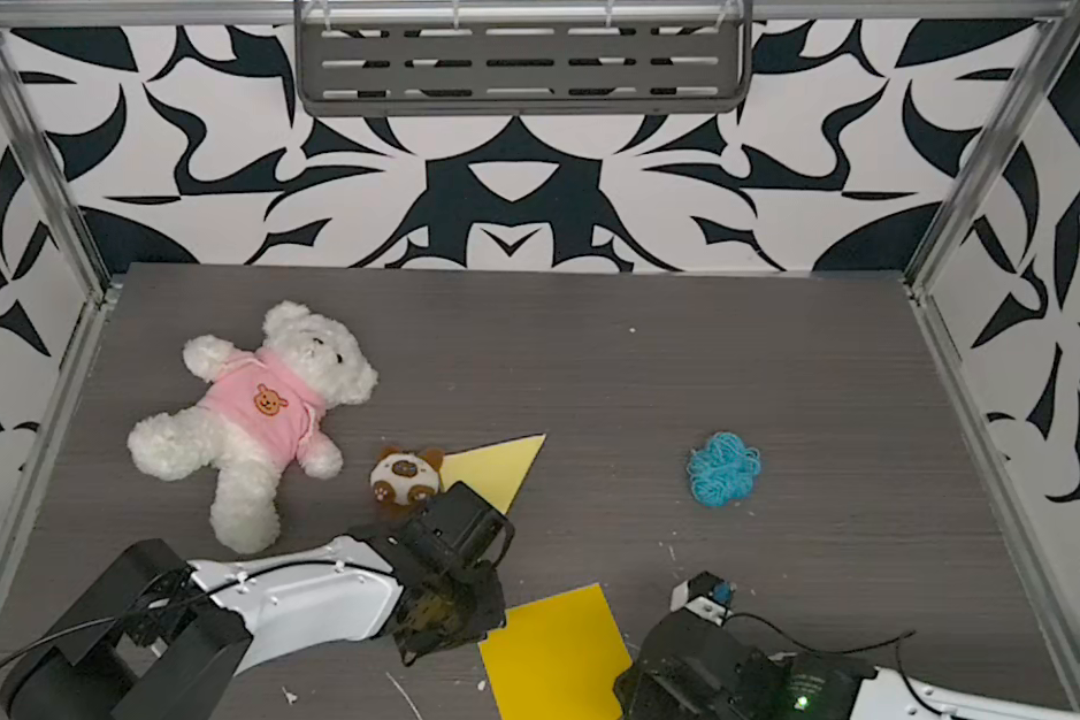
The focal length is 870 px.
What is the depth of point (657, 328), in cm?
120.0
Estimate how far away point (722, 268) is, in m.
1.276
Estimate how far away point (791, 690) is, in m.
0.618
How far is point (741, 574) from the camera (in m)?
0.954
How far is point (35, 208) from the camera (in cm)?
112.0
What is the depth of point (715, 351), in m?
1.196
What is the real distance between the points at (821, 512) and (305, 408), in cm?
60.4
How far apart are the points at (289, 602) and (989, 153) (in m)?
1.025
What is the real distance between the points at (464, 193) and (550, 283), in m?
0.187
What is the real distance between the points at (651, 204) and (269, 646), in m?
0.843
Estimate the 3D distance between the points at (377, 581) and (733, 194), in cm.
79.0
